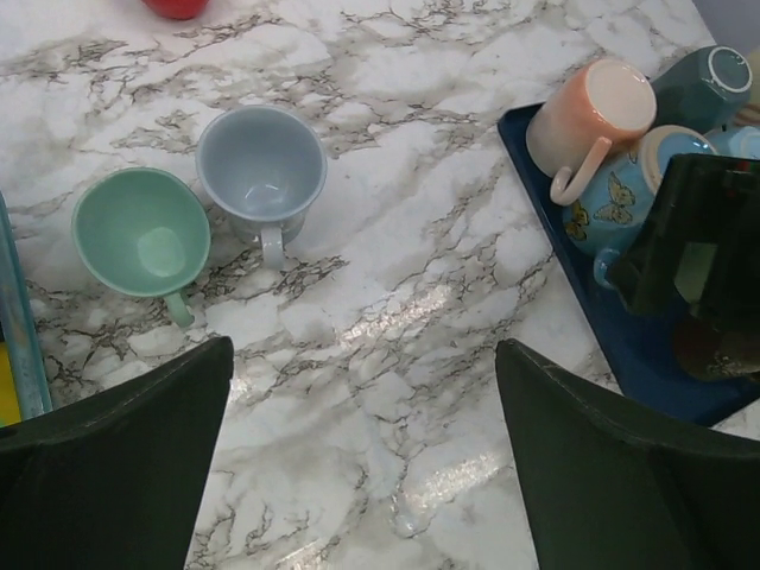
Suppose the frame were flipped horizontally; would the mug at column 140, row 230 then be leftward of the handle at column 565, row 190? no
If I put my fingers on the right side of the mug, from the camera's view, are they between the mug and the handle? yes
